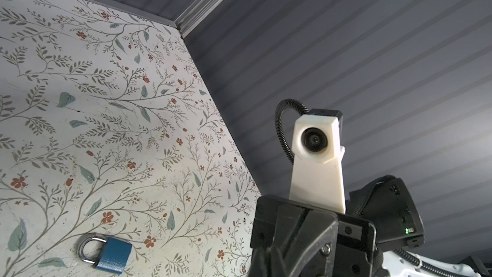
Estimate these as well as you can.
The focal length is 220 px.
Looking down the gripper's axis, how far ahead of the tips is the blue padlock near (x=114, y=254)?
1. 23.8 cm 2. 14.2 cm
2
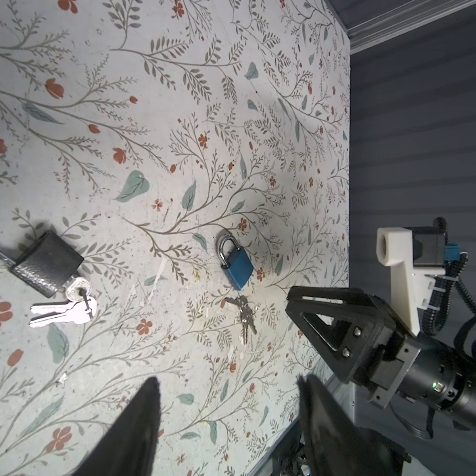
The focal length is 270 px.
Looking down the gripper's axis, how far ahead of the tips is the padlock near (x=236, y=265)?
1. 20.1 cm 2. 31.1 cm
1
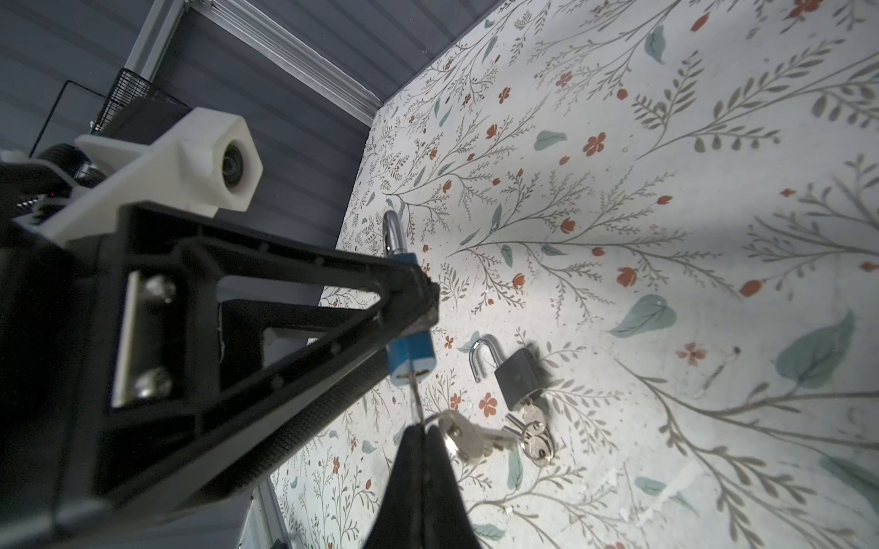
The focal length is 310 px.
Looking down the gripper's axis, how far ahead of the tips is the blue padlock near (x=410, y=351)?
1.1 cm
